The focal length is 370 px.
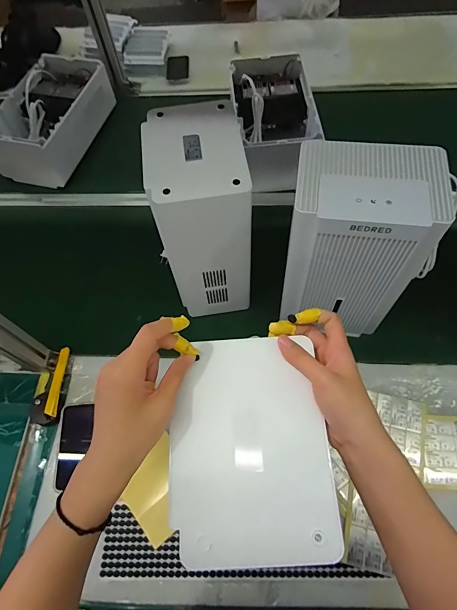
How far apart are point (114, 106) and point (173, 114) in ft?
2.198

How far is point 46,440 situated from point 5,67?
1.205m

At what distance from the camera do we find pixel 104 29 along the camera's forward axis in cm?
100.5

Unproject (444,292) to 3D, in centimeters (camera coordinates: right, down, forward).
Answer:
(46.5, -2.8, 79.7)

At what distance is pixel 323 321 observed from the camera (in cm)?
38.0

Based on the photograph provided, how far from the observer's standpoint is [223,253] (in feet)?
1.997

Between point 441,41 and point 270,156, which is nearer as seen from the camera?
point 270,156

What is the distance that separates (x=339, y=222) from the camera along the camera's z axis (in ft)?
1.523

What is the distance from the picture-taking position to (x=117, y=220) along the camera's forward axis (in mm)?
882

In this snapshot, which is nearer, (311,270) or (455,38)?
(311,270)

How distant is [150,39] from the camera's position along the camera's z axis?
3.961 feet

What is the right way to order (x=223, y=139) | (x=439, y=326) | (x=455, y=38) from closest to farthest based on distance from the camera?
1. (x=223, y=139)
2. (x=439, y=326)
3. (x=455, y=38)

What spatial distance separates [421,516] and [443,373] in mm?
460

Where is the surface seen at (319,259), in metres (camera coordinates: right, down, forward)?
(0.134, -0.067, 0.542)

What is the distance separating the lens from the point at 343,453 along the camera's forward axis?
1.101 ft

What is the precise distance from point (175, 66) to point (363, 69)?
60.0 cm

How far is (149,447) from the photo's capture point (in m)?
0.313

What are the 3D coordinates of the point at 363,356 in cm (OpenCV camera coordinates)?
(32.9, 12.4, 90.0)

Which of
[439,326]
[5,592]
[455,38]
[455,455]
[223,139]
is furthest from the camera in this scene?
[455,38]

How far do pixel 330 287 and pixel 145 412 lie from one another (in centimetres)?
40.0

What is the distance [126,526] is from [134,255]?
58.1 cm

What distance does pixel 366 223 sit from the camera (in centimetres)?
45.9

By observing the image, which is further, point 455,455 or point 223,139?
point 455,455
